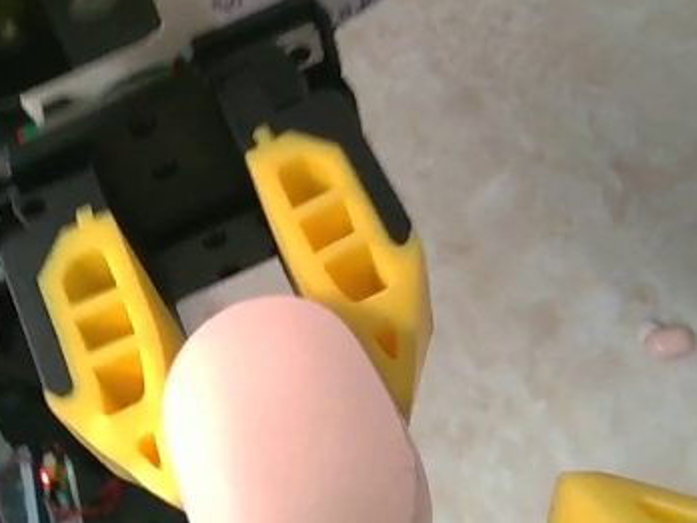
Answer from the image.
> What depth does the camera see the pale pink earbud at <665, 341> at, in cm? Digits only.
44.4
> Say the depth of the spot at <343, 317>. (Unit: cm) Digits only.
15.6
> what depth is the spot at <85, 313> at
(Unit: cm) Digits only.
15.7
